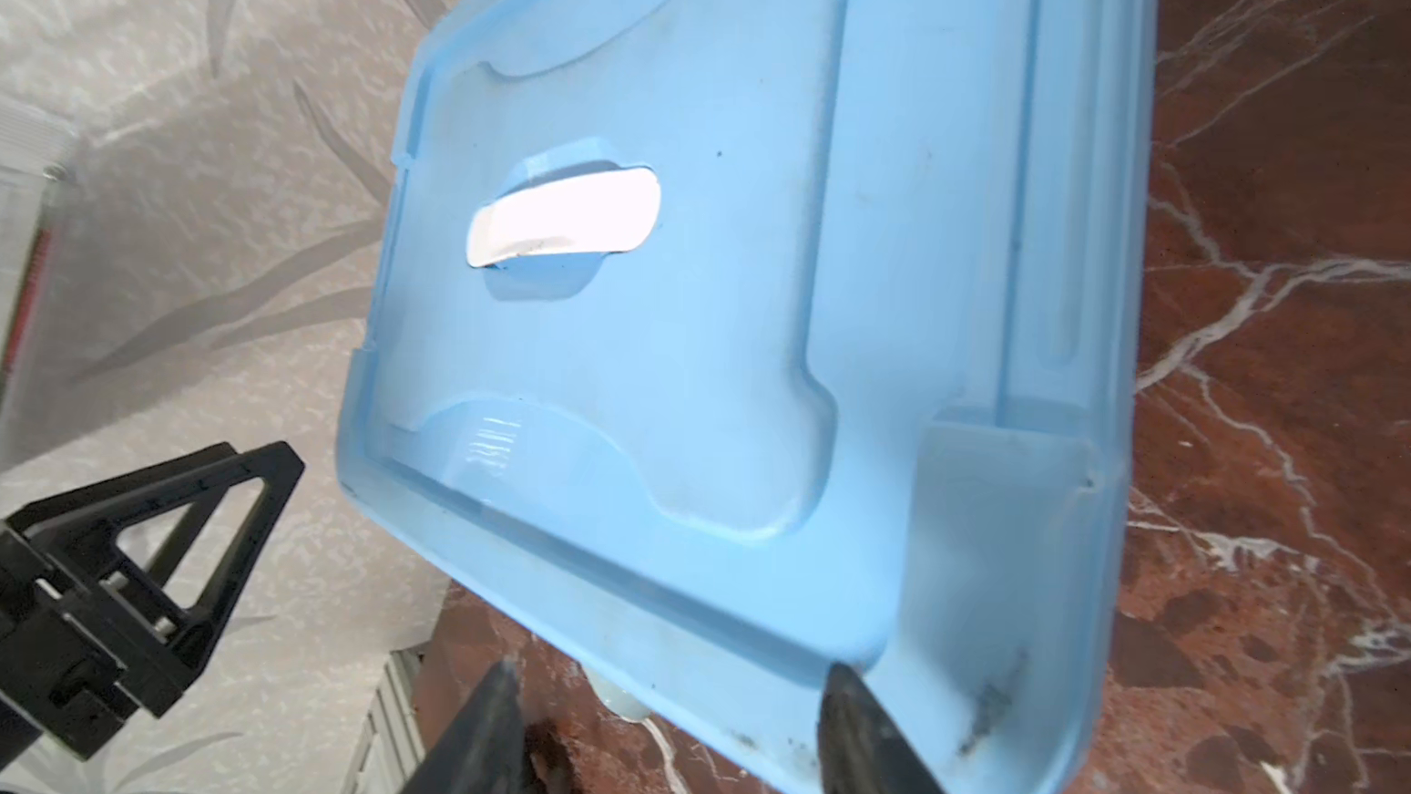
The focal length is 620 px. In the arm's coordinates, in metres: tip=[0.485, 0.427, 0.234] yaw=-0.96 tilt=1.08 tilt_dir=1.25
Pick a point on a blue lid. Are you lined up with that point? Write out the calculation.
Blue lid: at (748, 433)
Where the gripper would land if lowered straight down: (805, 660)
Offset right in the image ~ -0.013 m
Offset up in the image ~ 0.043 m
Image right, in the arm's axes = (cos(yaw), sin(yaw)) = (cos(-0.96), sin(-0.96)) = (0.574, -0.819)
Image up, in the arm's axes = (-sin(yaw), cos(yaw)) = (0.819, 0.574)
Move = offset right * image right + offset up * image up = -0.013 * (0.574, -0.819) + 0.043 * (0.819, 0.574) = (0.028, 0.035) m
Goal = tip + move = (0.485, 0.427) + (0.028, 0.035) = (0.513, 0.462) m
Length of the move = sqrt(0.028**2 + 0.035**2) = 0.045 m
Lined up (within 0.02 m)? 0.045 >= 0.02, so no
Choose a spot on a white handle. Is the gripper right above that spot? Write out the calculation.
White handle: at (596, 212)
Where the gripper would land if lowered straight down: (805, 660)
Offset right in the image ~ -0.067 m
Offset up in the image ~ 0.117 m
Image right, in the arm's axes = (cos(yaw), sin(yaw)) = (cos(-0.96), sin(-0.96)) = (0.574, -0.819)
Image up, in the arm's axes = (-sin(yaw), cos(yaw)) = (0.819, 0.574)
Move = offset right * image right + offset up * image up = -0.067 * (0.574, -0.819) + 0.117 * (0.819, 0.574) = (0.057, 0.122) m
Goal = tip + move = (0.485, 0.427) + (0.057, 0.122) = (0.542, 0.549) m
Length of the move = sqrt(0.057**2 + 0.122**2) = 0.135 m
Lined up (within 0.02 m)? 0.135 >= 0.02, so no
